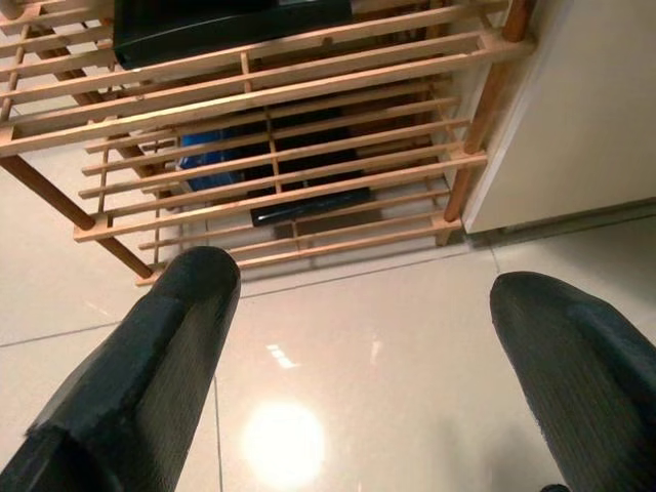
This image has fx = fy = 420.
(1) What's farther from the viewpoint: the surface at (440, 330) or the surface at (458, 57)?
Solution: surface at (440, 330)
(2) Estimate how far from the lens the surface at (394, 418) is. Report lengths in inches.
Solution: 26.0
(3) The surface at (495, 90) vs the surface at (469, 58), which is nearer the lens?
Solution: surface at (469, 58)
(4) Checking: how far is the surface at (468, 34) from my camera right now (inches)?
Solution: 16.1
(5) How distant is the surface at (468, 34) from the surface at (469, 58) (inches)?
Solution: 1.2
